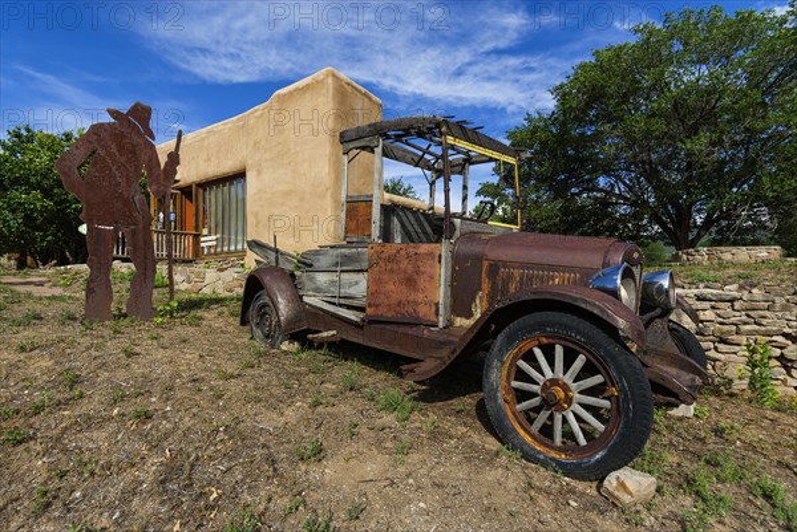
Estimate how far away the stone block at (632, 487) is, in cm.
237.3
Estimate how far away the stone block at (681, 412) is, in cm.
369.3
